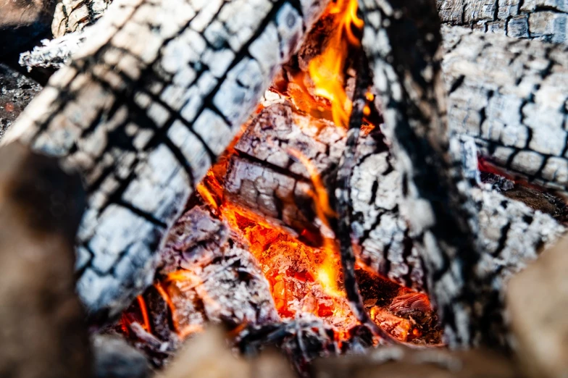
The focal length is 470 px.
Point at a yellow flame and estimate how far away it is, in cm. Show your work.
Position in the image: (323, 215)
Opposite edges: (298, 151), (336, 296)
Span in the image = sqrt((336 - 298)^2 + (296 - 151)^2) = 150 px
Actual span ≈ 13.4 cm
Depth = focal length * actual span / span in the image = 470 * 13.4 / 150 = 42.0 cm
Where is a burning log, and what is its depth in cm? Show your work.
Position in the image: (368, 199)
Opposite edges: (229, 158), (539, 251)
Span in the image = sqrt((539 - 229)^2 + (251 - 158)^2) = 324 px
Actual span ≈ 27.2 cm
Depth = focal length * actual span / span in the image = 470 * 27.2 / 324 = 39.5 cm
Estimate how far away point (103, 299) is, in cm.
32.4
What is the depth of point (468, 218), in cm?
31.9
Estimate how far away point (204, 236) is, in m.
0.422
